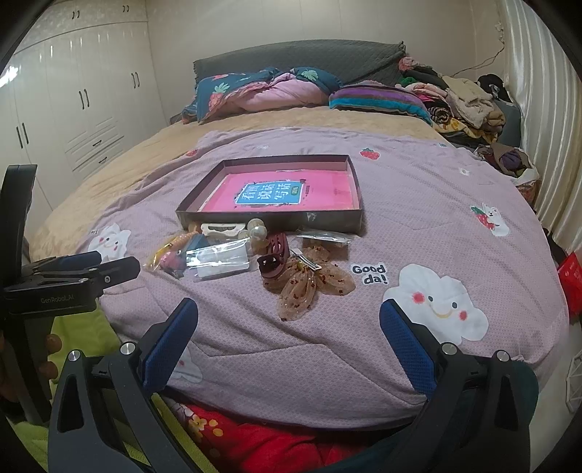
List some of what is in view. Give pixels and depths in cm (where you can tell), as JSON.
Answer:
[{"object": "spotted brown bow", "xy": [309, 284], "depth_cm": 23.8}, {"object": "clear packet", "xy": [222, 260]}, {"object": "shallow dark box", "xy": [269, 220], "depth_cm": 32.8}]

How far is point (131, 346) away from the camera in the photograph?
0.064m

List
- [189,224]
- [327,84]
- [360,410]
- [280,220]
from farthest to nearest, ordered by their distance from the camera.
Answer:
[327,84] > [189,224] > [280,220] > [360,410]

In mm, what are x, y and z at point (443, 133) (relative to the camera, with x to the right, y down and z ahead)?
(1166, -795, 1243)

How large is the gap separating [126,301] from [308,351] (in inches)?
10.71

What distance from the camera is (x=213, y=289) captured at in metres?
0.264

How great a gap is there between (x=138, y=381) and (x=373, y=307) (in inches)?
9.11

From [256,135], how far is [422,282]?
0.721 m

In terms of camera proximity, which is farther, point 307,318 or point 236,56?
point 236,56

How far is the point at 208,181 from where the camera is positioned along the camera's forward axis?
0.457 m

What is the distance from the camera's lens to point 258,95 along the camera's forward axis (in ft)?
4.015

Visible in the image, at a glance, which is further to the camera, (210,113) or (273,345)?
(210,113)

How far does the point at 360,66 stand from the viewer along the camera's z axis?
153.0 centimetres

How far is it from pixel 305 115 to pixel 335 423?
4.005ft

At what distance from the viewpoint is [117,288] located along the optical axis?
0.927ft

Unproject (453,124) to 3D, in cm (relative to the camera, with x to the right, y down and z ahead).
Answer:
(124.3, -86.6, 118.4)

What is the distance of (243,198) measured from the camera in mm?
424

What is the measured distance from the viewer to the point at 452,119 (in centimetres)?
116.7
